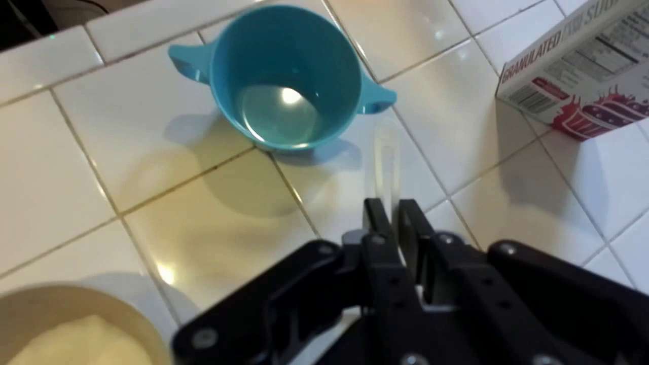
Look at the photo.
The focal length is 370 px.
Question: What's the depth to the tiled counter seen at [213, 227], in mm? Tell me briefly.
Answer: Roughly 267mm.

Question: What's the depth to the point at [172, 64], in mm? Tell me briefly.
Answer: Roughly 283mm.

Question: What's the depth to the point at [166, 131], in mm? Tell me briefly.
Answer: Roughly 273mm.

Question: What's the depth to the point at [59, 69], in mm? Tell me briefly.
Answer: Roughly 266mm.

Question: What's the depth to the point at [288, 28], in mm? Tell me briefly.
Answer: Roughly 257mm.

